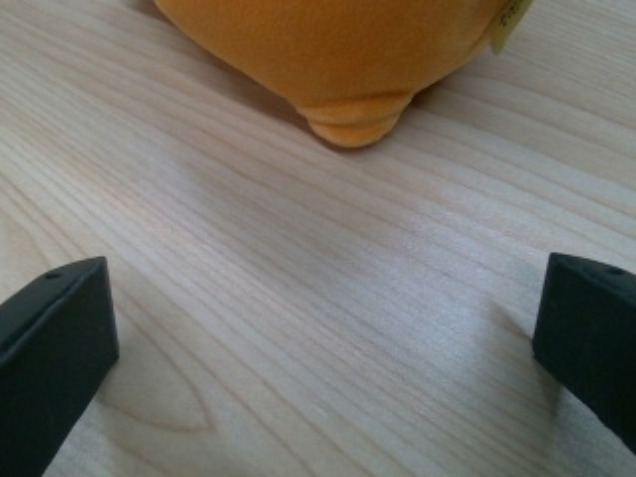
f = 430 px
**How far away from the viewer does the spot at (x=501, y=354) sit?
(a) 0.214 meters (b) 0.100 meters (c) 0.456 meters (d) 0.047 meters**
(b)

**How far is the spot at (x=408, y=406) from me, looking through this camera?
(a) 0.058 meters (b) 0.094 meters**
(b)

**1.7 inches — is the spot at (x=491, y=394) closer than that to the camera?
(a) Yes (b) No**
(b)

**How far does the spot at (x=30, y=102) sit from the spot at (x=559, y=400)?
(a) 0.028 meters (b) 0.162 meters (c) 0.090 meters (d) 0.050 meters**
(b)

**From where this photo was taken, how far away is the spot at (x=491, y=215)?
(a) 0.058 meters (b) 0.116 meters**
(b)

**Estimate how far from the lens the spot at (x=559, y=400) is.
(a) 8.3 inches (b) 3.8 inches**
(b)

